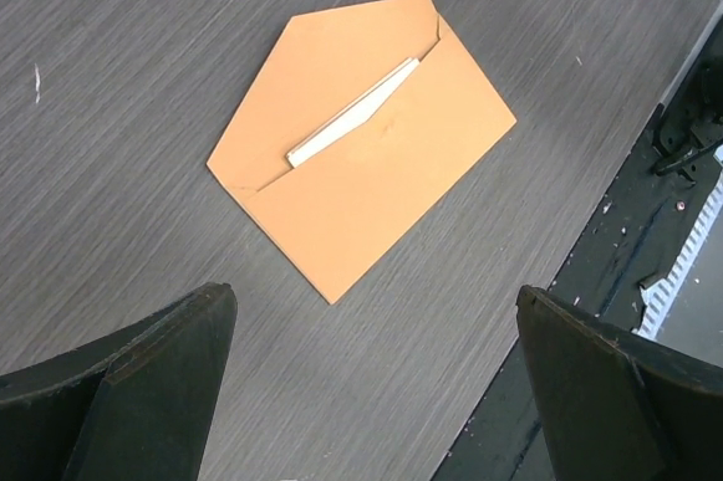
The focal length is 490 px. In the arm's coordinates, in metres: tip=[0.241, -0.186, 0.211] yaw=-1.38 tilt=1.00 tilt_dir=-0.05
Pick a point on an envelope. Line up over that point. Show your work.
Envelope: pixel (339, 209)
Going straight down, the gripper lands at: (276, 282)
Offset right in the picture ≈ 0.043 m
Offset up in the picture ≈ 0.051 m
Picture right, in the arm's axes = (cos(yaw), sin(yaw)) = (cos(-1.38), sin(-1.38)) = (0.190, -0.982)
Picture up, in the arm's axes = (-sin(yaw), cos(yaw)) = (0.982, 0.190)
Move = offset right × picture right + offset up × picture up = 0.043 × (0.190, -0.982) + 0.051 × (0.982, 0.190) = (0.058, -0.033) m
Target = tip + move = (0.241, -0.186) + (0.058, -0.033) = (0.299, -0.219) m
Distance to move = √(0.058² + (-0.033)²) = 0.067 m
Already lined up (within 0.02 m)? 0.067 ≥ 0.02, so no
